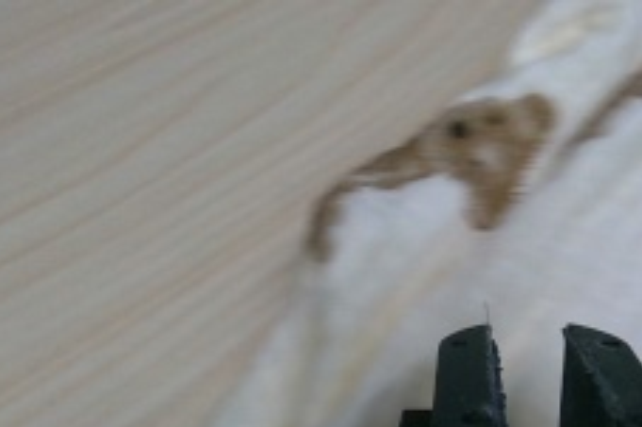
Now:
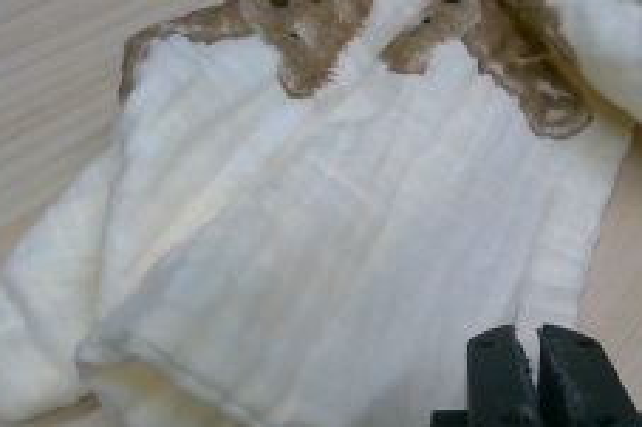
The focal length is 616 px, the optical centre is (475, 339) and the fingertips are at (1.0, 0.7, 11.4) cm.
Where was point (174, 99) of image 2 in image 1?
[368, 265]
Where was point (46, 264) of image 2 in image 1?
out of view
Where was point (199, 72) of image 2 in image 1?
[389, 226]
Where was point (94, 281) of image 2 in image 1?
out of view
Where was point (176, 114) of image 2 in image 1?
[370, 281]
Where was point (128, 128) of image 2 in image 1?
[327, 303]
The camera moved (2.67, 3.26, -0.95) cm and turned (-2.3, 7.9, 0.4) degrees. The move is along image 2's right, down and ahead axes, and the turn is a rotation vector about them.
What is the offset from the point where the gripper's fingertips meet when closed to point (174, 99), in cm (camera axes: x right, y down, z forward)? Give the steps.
Match in image 1: (368, 265)
Lens distortion: small
With the camera's turn undone = (368, 265) rotated by (2.3, -7.9, -0.4) degrees = (276, 238)
Shift in y = 238 − 99 = 139 px
Pixels from centre = 238 − 339 = -101 px
Depth = (focal length × move down − pixels from centre × move ahead) ÷ shift = (616 × 3.26 − (-101) × (-0.95)) ÷ 139 = (2008.16 − 95.95) ÷ 139 = 1912.21 ÷ 139 = 13.8 cm
Right of the camera = (x − centre x) × depth ÷ focal length = (174 − 475) × 13.8 ÷ 616 = -6.7 cm
Down from the camera = (y − centre y) × depth ÷ focal length = (99 − 339) × 13.8 ÷ 616 = -5.4 cm
Offset = (right, down, depth) − fingertips = (-6.7, -5.4, 13.8) − (1.0, 0.7, 11.4) = (-7.7, -6.1, 2.4) cm
Would closing now pinch that exact spot? no
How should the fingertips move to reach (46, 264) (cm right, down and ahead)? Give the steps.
Match in image 1: out of view, so can't triangulate
Depth ≈ 13.1 cm
Right of the camera = (x − centre x) × depth ÷ focal length = (46 − 475) × 13.1 ÷ 616 = -9.1 cm
Down from the camera = (y − centre y) × depth ÷ focal length = (264 − 339) × 13.1 ÷ 616 = -1.6 cm
Offset = (right, down, depth) − fingertips = (-9.1, -1.6, 13.1) − (1.0, 0.7, 11.4) = (-10.1, -2.3, 1.7) cm
Would closing now pinch that exact spot? no
